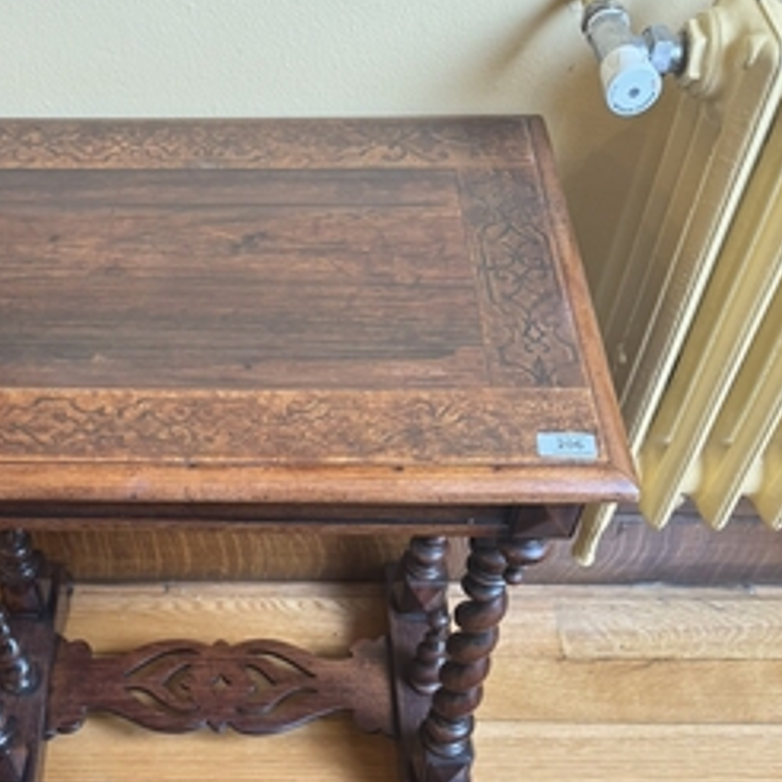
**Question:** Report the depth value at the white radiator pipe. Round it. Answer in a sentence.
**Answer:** The white radiator pipe sits 39 in from the camera.

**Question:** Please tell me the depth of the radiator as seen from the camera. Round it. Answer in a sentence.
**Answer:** The camera's distance to the radiator comes out to 43 in.

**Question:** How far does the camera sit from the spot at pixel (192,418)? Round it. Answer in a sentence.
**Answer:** The camera's distance to the spot at pixel (192,418) comes out to 36 in.

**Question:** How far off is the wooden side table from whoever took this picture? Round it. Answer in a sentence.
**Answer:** The z-distance from the camera to the wooden side table is 37 in.

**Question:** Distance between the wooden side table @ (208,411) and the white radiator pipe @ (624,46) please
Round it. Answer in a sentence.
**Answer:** The real-world distance between the wooden side table @ (208,411) and the white radiator pipe @ (624,46) is approximately 15 in.

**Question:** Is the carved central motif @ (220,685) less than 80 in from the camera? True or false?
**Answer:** True

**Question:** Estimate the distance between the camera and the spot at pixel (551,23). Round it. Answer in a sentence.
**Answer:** The spot at pixel (551,23) sits 43 in from the camera.

